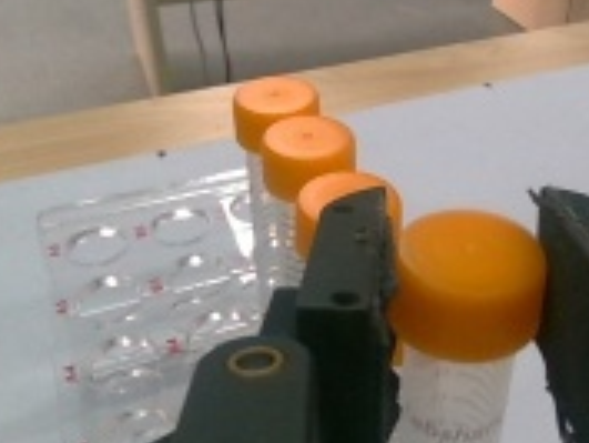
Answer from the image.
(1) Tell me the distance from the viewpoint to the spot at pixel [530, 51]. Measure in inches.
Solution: 20.6 inches or so.
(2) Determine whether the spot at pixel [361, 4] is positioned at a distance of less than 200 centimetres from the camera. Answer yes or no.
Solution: No.
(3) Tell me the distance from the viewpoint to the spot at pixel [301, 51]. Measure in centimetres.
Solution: Depth: 212.9 centimetres.
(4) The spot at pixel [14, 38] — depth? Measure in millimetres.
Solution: Roughly 2300 millimetres from the viewpoint.
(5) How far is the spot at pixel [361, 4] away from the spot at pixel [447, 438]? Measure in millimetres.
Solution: It comes to 2431 millimetres.
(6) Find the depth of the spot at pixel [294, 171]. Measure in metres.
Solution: Around 0.154 metres.
